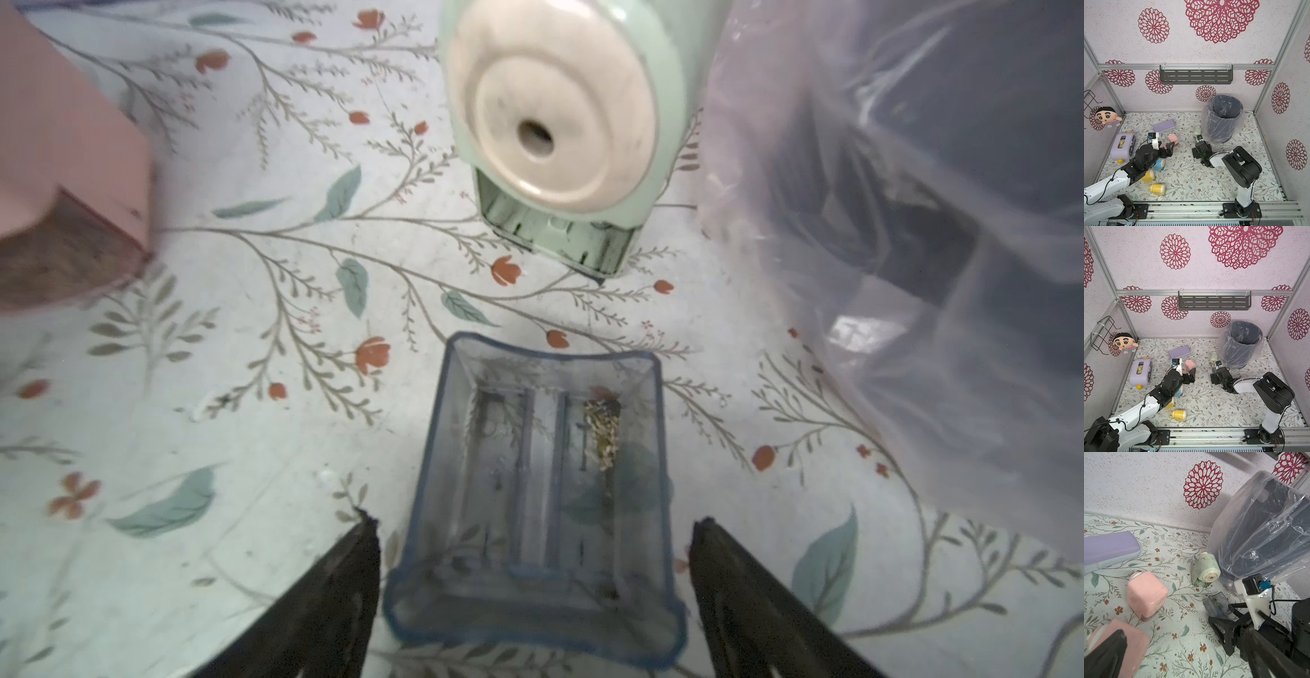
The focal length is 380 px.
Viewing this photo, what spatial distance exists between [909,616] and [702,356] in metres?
0.09

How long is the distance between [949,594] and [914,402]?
0.07 metres

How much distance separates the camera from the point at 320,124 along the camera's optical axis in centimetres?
16.8

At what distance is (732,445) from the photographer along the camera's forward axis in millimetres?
123

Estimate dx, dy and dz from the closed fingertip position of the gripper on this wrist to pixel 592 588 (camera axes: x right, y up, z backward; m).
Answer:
(0.015, -0.016, -0.010)

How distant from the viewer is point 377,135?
6.58 inches

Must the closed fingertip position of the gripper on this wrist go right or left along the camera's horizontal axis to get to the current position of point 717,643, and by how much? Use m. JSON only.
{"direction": "right", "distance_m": 0.042}

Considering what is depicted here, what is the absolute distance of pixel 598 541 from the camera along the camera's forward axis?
11.0 cm

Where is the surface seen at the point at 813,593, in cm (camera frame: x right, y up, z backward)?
(7.9, -6.9, -10.8)

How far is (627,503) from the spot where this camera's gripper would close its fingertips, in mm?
32

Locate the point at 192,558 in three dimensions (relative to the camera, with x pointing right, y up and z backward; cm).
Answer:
(-9.6, -5.9, -10.6)

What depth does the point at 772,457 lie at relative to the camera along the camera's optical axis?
121 millimetres

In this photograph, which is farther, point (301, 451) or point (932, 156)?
point (301, 451)

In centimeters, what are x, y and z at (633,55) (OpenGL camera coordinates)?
(1.7, 4.4, -6.5)

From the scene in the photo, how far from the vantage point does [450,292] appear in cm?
14.0

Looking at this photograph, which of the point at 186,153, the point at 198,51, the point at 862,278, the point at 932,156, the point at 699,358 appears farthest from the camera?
the point at 198,51

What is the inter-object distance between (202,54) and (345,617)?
0.787 feet

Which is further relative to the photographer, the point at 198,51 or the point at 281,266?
the point at 198,51

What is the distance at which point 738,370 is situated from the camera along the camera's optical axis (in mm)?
132

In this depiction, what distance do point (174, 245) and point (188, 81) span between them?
87 millimetres

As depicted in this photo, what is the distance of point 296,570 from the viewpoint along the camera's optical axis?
10.6 cm

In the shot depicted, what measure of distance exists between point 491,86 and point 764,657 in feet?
0.39

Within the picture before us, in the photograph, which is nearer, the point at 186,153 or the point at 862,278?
the point at 862,278

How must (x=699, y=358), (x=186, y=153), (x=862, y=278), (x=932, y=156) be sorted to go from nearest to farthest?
(x=932, y=156) < (x=862, y=278) < (x=699, y=358) < (x=186, y=153)

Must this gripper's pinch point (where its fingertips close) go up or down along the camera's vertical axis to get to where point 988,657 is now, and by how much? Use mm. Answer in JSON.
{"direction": "down", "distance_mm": 32}

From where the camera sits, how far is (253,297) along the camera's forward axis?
136 mm
